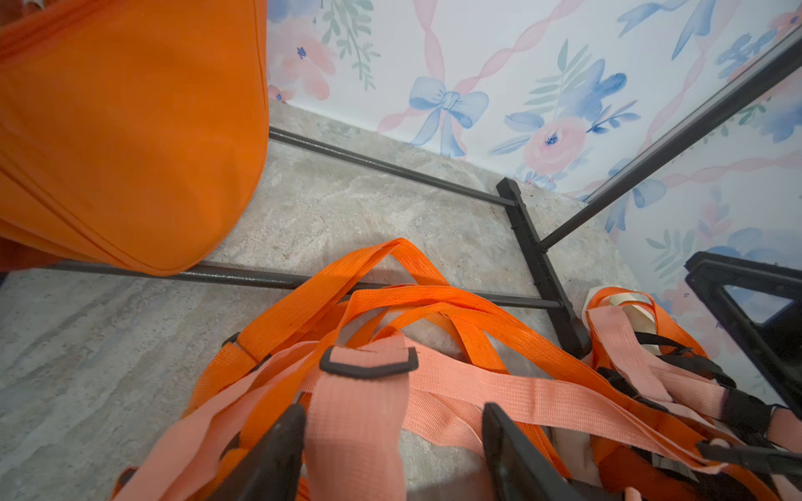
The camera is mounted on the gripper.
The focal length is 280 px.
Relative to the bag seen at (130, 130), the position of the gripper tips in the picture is lower.
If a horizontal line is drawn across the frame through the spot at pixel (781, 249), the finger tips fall below it.
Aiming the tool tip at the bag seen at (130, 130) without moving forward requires 0.171 m to the left and 0.074 m up.
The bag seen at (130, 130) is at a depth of 0.181 m.
